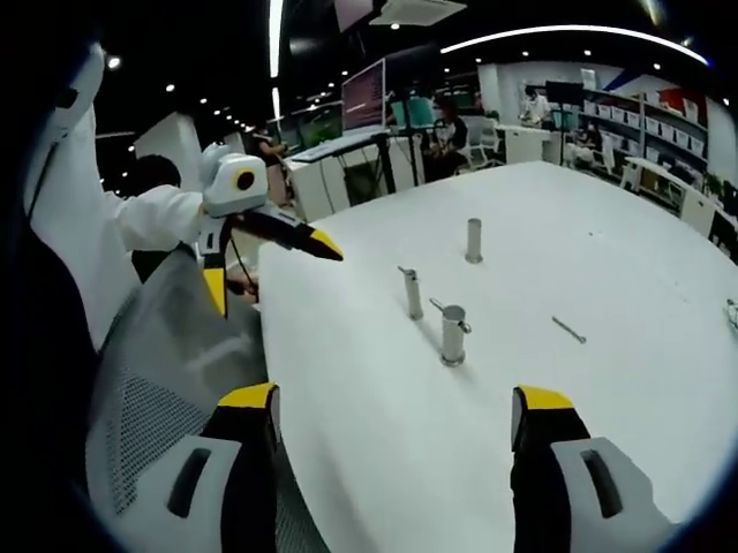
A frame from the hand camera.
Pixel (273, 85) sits 12ft from the camera.
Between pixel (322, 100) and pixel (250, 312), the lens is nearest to pixel (250, 312).
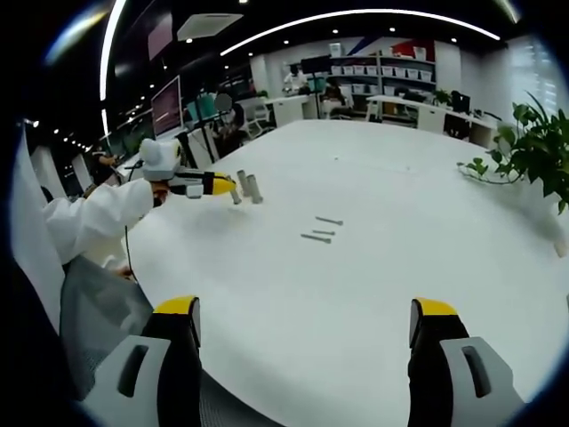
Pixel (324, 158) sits 2ft from the camera.
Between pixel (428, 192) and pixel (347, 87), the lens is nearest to pixel (428, 192).
